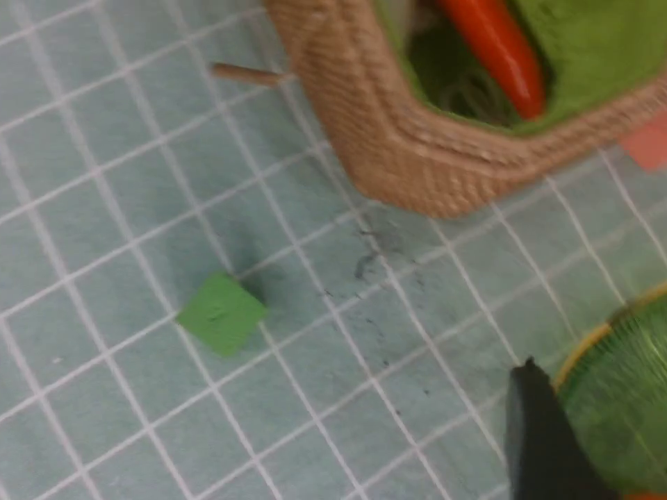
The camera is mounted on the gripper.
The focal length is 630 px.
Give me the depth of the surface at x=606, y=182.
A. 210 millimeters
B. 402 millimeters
B

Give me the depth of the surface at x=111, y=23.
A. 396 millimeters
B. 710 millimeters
A

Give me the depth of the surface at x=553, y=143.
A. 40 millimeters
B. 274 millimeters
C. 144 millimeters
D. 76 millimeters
B

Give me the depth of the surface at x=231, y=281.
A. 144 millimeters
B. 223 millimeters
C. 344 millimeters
C

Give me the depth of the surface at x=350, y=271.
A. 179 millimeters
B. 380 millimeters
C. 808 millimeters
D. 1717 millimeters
B

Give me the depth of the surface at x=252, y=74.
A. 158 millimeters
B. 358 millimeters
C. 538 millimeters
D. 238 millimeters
B

